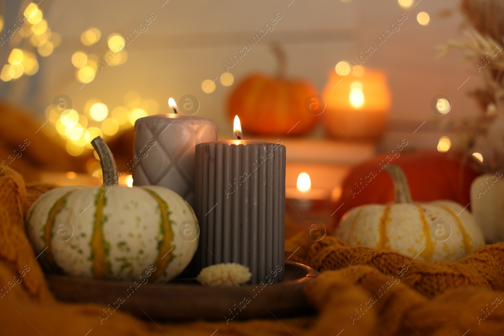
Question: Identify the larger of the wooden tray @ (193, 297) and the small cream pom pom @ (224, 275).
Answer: the wooden tray

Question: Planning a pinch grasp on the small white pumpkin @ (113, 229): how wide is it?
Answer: approx. 0.13 meters

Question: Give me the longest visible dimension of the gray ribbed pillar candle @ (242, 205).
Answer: approx. 0.11 meters

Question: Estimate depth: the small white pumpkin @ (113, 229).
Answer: approx. 0.47 meters

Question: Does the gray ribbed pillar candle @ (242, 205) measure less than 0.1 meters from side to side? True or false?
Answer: true

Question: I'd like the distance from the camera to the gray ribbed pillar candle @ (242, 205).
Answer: approx. 0.52 meters

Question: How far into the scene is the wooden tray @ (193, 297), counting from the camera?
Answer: approx. 0.45 meters

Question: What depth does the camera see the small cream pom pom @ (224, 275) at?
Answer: approx. 0.48 meters

